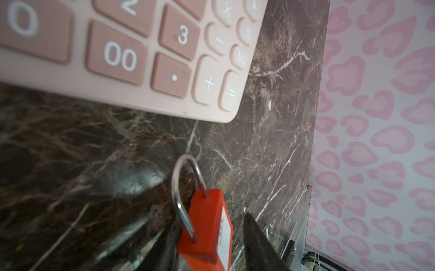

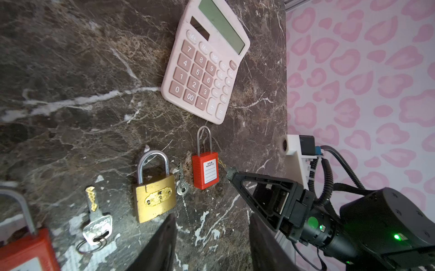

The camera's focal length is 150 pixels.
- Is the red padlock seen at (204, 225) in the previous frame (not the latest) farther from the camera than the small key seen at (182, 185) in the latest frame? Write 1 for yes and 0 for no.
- 0
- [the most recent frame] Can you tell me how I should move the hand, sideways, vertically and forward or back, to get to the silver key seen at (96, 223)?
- 10.9 centimetres left / 4.9 centimetres down / 3.5 centimetres forward.
